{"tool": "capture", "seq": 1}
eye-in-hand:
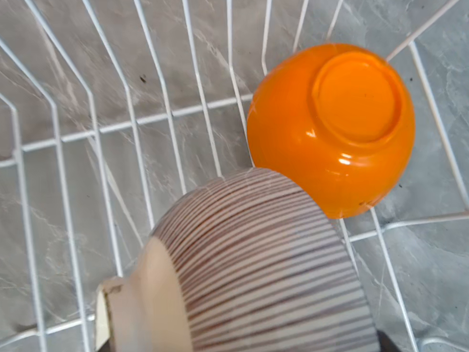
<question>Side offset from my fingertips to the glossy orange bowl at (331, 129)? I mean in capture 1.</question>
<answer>Best guess: 48 mm to the right.</answer>
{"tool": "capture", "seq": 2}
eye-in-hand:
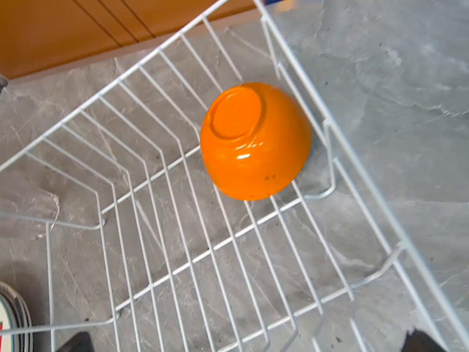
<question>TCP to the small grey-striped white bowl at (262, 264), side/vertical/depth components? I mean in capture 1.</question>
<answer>4 mm to the right, 31 mm up and 1 mm back in the hand's frame.</answer>
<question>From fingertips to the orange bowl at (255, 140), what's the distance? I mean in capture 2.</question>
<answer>The gap is 197 mm.</answer>
